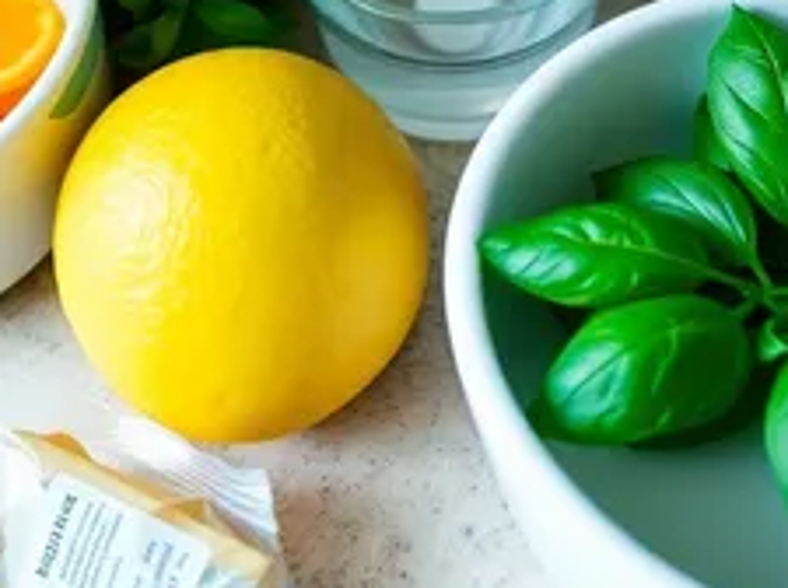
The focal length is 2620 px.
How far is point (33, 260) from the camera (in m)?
0.636
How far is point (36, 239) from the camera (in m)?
0.631
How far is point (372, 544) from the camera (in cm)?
60.2
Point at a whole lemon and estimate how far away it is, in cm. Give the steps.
Location: (243, 243)
Edges: (201, 439), (281, 54)
Size in pixels = sqrt((281 - 201)^2 + (439 - 54)^2) = 393 px
True size ≈ 8.9 cm
Distance = focal length * true size / size in pixels = 2620 * 8.9 / 393 = 59.3 cm
